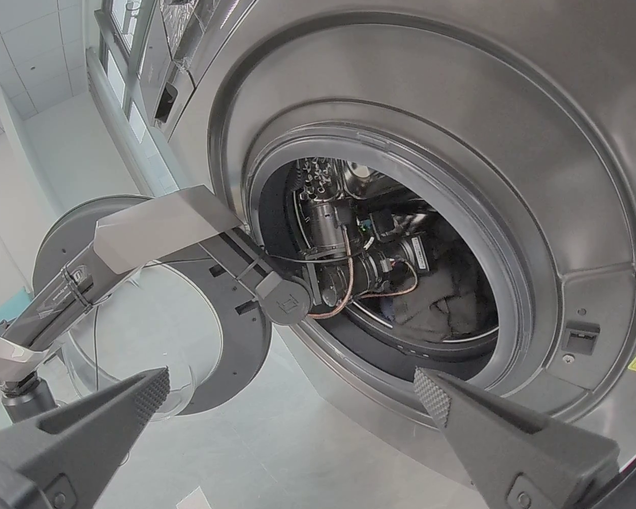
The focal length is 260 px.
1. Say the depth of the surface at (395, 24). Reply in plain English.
Roughly 9.4 cm from the viewpoint.
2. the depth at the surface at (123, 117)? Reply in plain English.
It's about 235.4 cm away.
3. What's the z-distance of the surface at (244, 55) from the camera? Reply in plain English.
Depth: 15.7 cm.
